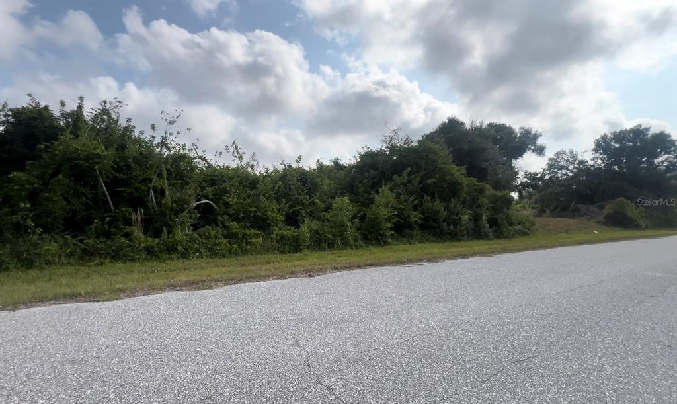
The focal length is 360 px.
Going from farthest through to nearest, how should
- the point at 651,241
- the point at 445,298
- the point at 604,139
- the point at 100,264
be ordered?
the point at 604,139 > the point at 651,241 > the point at 100,264 > the point at 445,298

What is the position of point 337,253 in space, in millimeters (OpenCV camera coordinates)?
(-33, 1700, 11898)

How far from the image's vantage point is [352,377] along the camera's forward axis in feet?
10.5

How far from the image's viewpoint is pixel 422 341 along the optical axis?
13.2ft

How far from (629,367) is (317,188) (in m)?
13.8

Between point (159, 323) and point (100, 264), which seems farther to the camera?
point (100, 264)

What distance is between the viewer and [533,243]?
52.9 ft

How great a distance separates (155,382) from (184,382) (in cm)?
25

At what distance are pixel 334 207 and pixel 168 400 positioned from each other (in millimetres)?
11675

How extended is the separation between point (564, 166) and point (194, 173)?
51.6 m

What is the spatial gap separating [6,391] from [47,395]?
395mm

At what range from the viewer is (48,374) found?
10.5 ft

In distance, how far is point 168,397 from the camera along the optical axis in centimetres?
286

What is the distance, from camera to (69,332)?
4262 mm

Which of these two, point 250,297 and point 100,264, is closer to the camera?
point 250,297

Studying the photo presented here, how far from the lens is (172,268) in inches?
349

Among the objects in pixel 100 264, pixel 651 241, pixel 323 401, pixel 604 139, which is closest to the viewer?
pixel 323 401

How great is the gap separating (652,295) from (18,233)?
578 inches

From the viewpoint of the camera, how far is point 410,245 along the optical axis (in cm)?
1471

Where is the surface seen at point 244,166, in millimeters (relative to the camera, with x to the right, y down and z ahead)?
(-3986, -1521, 15383)

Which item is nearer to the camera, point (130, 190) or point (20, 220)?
point (20, 220)

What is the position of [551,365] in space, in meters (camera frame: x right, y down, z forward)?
(2.09, 1.61, 3.55)

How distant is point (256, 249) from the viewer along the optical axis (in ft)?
38.2
